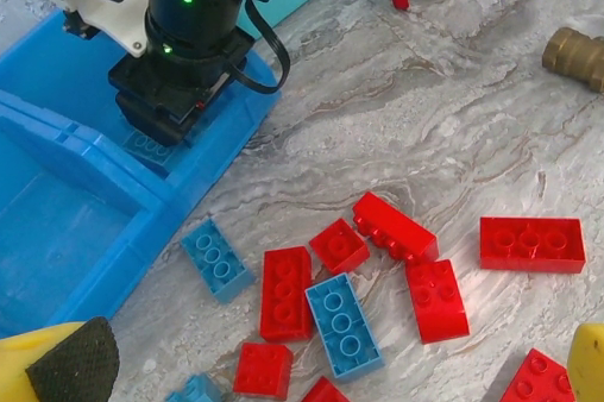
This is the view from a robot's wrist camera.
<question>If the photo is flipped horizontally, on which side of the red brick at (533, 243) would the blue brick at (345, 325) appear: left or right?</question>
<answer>right</answer>
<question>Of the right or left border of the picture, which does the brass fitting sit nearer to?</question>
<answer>right</answer>
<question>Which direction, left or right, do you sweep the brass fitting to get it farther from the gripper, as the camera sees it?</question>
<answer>right</answer>
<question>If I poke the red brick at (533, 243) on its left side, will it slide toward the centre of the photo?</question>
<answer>no</answer>
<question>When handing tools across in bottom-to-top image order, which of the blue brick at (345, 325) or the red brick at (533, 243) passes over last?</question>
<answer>the red brick</answer>
